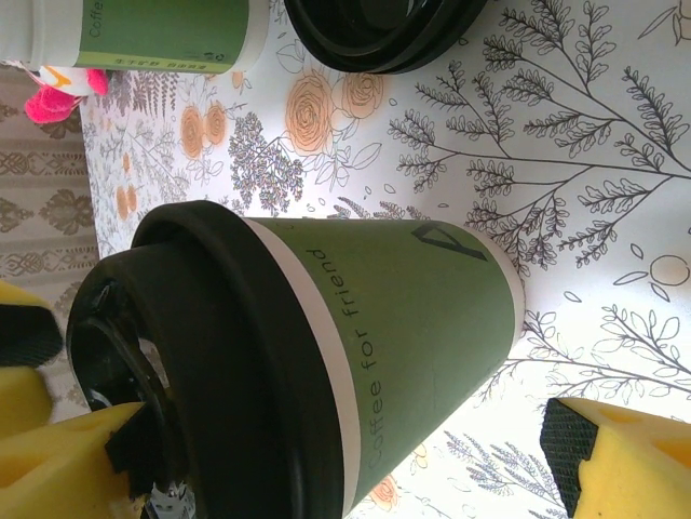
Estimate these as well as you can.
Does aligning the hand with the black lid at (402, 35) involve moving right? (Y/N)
Y.

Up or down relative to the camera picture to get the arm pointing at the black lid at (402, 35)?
Up.

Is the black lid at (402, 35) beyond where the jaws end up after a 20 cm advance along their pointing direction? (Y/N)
N.

